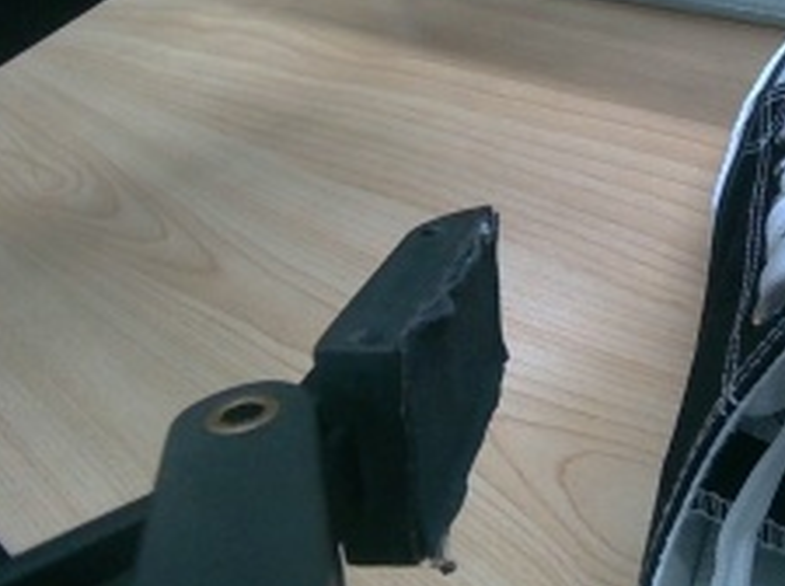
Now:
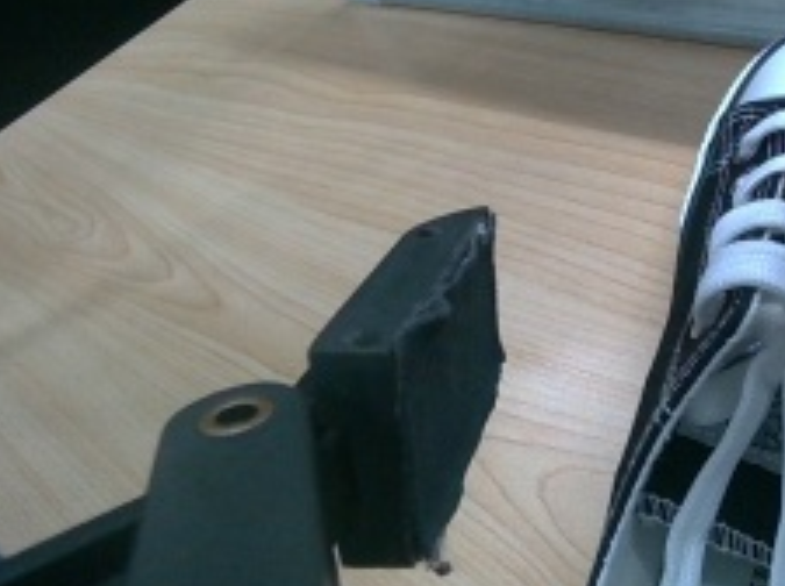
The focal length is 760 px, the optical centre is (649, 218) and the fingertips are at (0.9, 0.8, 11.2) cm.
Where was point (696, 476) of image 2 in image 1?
[751, 470]
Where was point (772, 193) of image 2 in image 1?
out of view
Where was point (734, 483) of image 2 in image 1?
out of view
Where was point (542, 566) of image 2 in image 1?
[562, 554]
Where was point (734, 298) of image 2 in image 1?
out of view
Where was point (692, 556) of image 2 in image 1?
[743, 554]
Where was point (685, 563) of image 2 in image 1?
[736, 561]
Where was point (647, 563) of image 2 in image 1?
[686, 558]
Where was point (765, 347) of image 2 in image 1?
out of view
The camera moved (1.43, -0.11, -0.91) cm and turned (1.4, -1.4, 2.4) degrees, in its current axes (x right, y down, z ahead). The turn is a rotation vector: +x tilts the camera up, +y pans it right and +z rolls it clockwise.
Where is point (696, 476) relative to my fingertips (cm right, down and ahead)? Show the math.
In image 1: (751, 470)
Lens distortion: small
Without the rotation = (751, 470) rotated by (-1.4, 1.4, -2.4) degrees = (782, 487)
Shift in x = 782 - 696 = 86 px
Pixels from centre = 782 - 649 = 133 px
Depth = (focal length × move right - pixels from centre × move ahead) / shift = (760 × 1.43 - 133 × (-0.91)) / 86 = (1086.8 - (-121.03)) / 86 = 1207.83 / 86 = 14.0 cm
Right of the camera = (x - centre x) × depth / focal length = (696 - 649) × 14.0 / 760 = 0.9 cm
Down from the camera = (y - centre y) × depth / focal length = (476 - 218) × 14.0 / 760 = 4.8 cm
From the fingertips = (right, down, depth) - fingertips = (0.9, 4.8, 14.0) - (0.9, 0.8, 11.2) = (0.0, 4.0, 2.8) cm
If I closed now, would that point be between the fingertips? no
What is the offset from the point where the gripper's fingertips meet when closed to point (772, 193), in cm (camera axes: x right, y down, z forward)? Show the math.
In image 1: out of view, so can't triangulate
Estimated depth ≈ 17.3 cm
Right of the camera = (x - centre x) × depth / focal length = (772 - 649) × 17.3 / 760 = 2.8 cm
Down from the camera = (y - centre y) × depth / focal length = (193 - 218) × 17.3 / 760 = -0.6 cm
From the fingertips = (right, down, depth) - fingertips = (2.8, -0.6, 17.3) - (0.9, 0.8, 11.2) = (1.9, -1.4, 6.1) cm
If I closed now, would that point be between the fingertips? no
